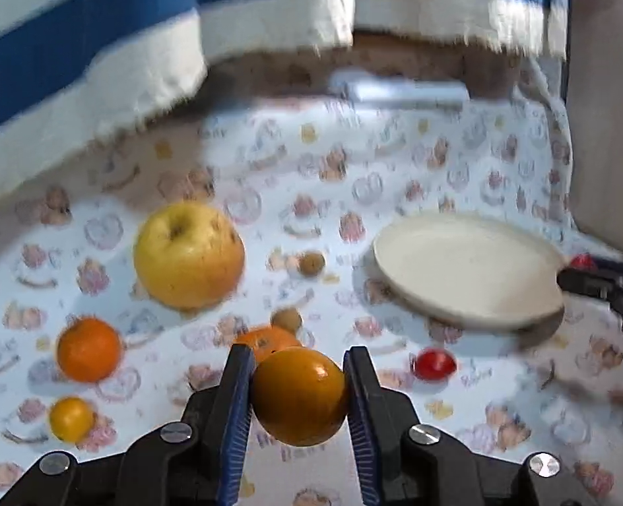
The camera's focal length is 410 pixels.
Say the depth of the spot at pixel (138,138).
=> 30.5 centimetres
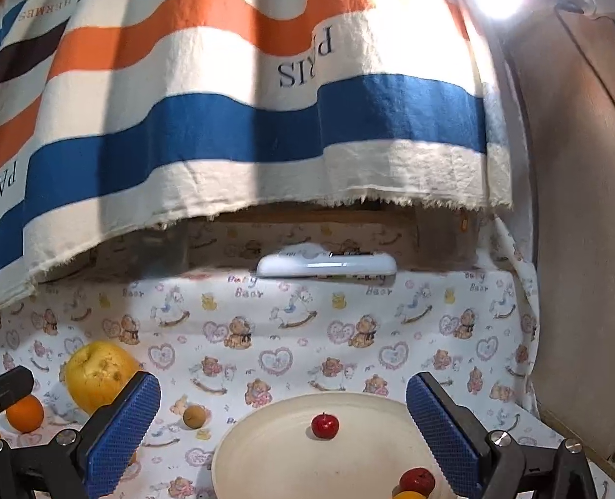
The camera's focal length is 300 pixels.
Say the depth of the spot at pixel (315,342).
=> 30.0 centimetres
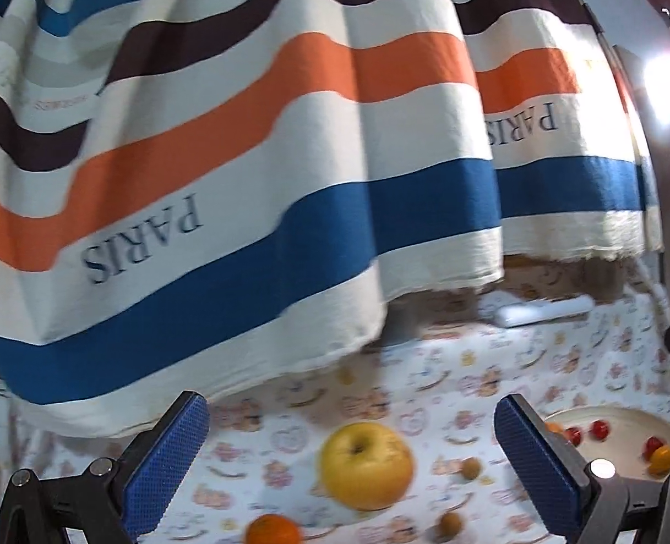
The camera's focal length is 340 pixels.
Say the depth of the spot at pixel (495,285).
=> 46.6 centimetres
